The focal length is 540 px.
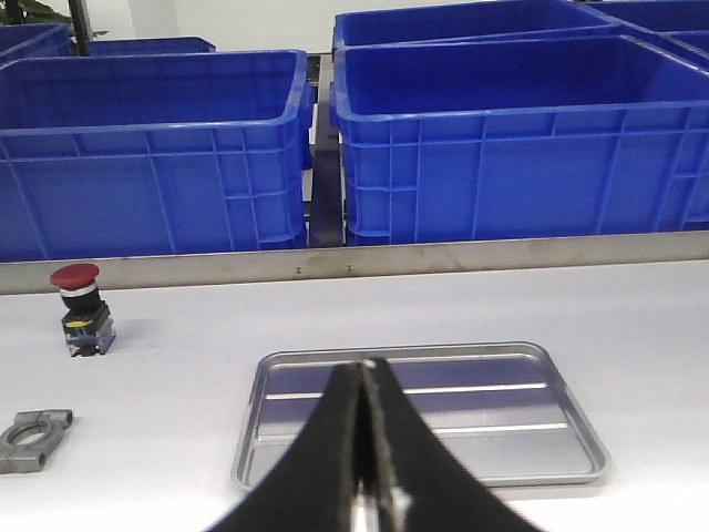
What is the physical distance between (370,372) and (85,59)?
83.5 centimetres

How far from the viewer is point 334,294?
0.570 m

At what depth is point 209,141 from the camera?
1.754ft

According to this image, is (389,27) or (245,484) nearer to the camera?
(245,484)

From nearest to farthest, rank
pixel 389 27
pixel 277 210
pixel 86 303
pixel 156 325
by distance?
pixel 86 303 → pixel 156 325 → pixel 277 210 → pixel 389 27

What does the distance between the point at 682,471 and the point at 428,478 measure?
0.351 meters

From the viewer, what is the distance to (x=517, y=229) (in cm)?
60.3

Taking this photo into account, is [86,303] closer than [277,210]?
Yes

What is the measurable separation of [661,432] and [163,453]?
13.31 inches

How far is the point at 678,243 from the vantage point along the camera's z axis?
603 mm

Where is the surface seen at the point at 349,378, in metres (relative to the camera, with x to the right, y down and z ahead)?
(0.000, 0.024, 0.103)

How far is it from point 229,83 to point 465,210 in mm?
424

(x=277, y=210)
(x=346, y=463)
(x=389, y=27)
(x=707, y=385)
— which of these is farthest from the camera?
(x=389, y=27)

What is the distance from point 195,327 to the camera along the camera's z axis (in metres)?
0.522

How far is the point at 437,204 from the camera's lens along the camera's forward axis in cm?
58.4

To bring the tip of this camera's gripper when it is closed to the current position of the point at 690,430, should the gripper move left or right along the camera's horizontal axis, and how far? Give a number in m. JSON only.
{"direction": "right", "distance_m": 0.228}

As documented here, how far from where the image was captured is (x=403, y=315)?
20.77 inches

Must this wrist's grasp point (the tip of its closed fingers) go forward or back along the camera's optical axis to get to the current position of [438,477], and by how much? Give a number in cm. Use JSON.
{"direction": "back", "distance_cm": 4.4}

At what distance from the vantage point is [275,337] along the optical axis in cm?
50.0

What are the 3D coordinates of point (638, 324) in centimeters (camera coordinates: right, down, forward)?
(25.9, 6.4, 49.6)

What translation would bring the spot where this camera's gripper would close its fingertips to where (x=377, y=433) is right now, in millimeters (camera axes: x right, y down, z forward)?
(1, -4, -32)

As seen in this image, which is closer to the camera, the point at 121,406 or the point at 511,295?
the point at 121,406

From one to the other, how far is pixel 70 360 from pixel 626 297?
52.1 centimetres

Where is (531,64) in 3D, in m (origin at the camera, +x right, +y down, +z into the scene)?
(0.260, -0.272, 0.793)

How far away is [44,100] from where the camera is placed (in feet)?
2.647

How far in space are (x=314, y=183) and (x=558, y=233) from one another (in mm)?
320

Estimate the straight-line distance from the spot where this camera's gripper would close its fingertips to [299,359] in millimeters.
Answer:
347
